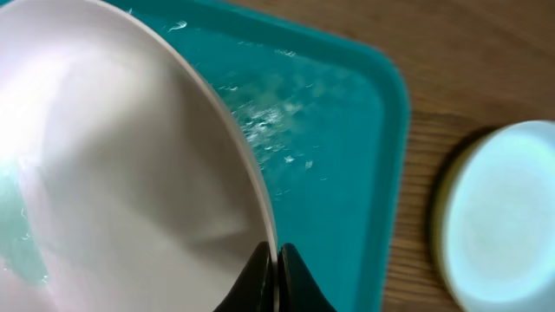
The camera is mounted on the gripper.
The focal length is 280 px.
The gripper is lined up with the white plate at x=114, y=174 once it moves 71 millimetres left and 12 millimetres up.
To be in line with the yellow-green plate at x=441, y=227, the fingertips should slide 143 millimetres right.
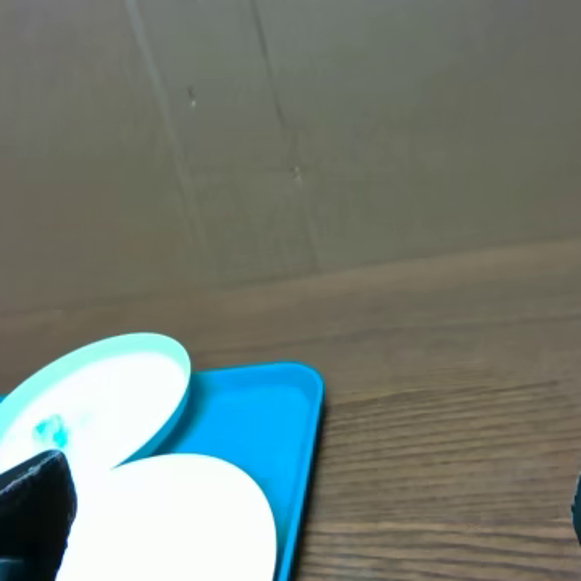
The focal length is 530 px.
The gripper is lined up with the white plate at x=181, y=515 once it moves 92 millimetres left and 203 millimetres down.
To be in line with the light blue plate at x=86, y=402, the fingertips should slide 216 millimetres left.
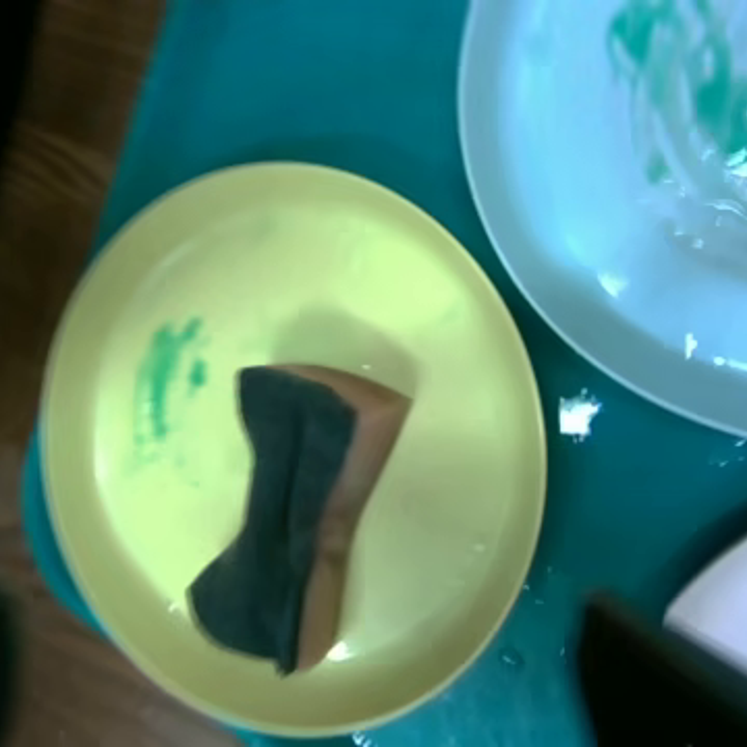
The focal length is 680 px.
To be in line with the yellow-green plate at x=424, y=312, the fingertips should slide 41 millimetres right.
